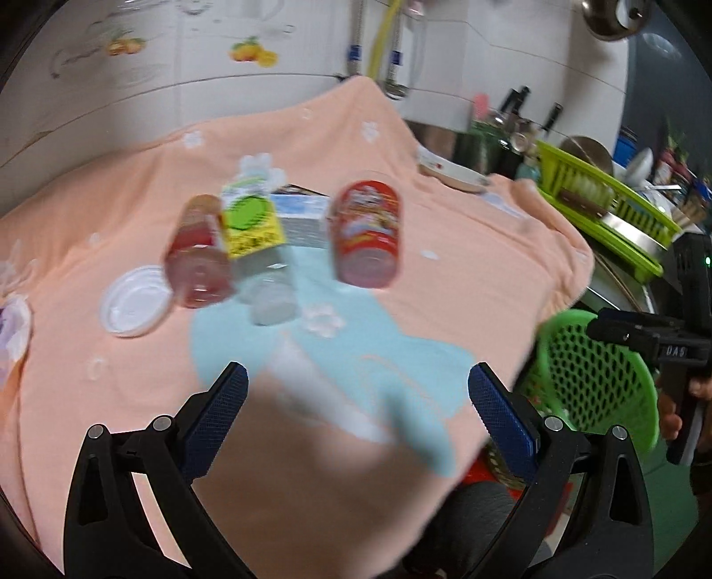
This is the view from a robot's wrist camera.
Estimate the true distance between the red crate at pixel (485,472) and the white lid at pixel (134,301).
The real-world distance between the red crate at pixel (485,472) and the white lid at pixel (134,301) is approximately 56.9 centimetres.
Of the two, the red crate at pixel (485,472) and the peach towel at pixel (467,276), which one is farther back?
Checking the red crate at pixel (485,472) against the peach towel at pixel (467,276), the farther from the camera turns out to be the red crate.
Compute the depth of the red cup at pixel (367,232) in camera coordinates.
From the viewpoint of this photo, the red cup at pixel (367,232) is 24.6 centimetres away.
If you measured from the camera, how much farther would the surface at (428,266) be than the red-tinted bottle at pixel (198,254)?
The surface at (428,266) sits deeper in the scene than the red-tinted bottle at pixel (198,254), by 11.4 centimetres.
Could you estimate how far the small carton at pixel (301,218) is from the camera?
From the viewpoint of this photo, the small carton at pixel (301,218) is 29.7 centimetres away.
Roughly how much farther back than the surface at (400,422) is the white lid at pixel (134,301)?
Relative to the surface at (400,422), the white lid at pixel (134,301) is further back by 4.3 centimetres.
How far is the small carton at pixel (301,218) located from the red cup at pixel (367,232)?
Measured point to point, the small carton at pixel (301,218) and the red cup at pixel (367,232) are 9.3 centimetres apart.
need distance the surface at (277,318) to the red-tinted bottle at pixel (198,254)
distance from the surface at (277,318) to the red-tinted bottle at pixel (198,254) is roughly 8.6 centimetres
